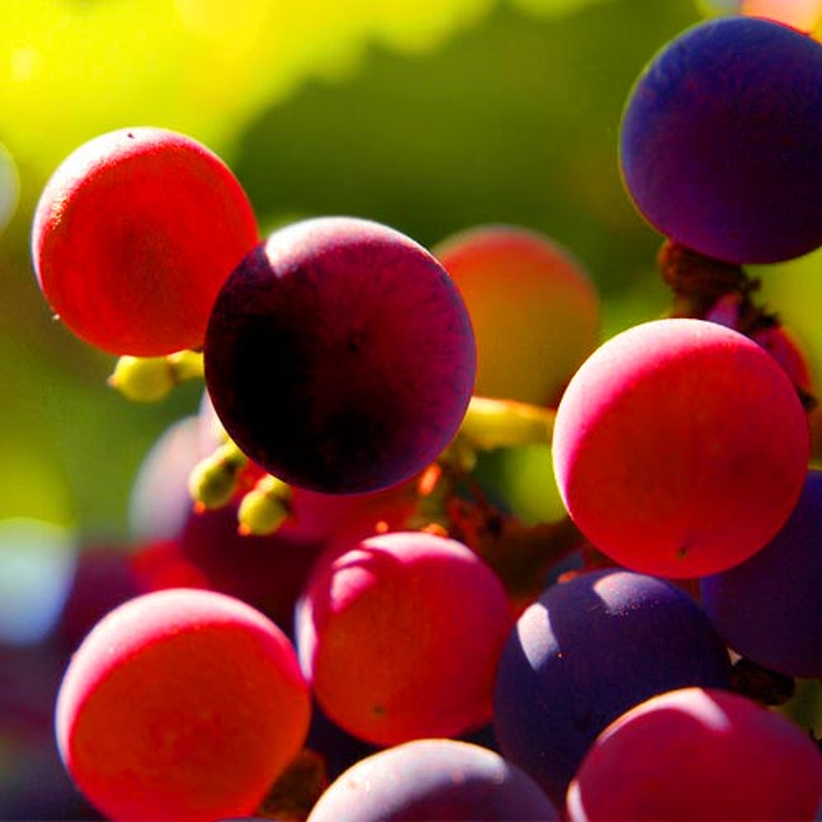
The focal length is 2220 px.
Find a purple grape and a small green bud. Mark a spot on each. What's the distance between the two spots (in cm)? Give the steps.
Purple grape: at (340, 357), depth ≈ 11.9 cm
Small green bud: at (217, 476), depth ≈ 14.0 cm
Difference in the image plane ≈ 1.1 cm
Depth difference = 14.0 − 11.9 = 2.1 cm
Straight-line distance = √(difference in the image plane² + depth difference²) = √(1.1² + 2.1²) = 2.4 cm
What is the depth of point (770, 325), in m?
0.14
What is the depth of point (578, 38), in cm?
17.8
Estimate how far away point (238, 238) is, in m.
0.13
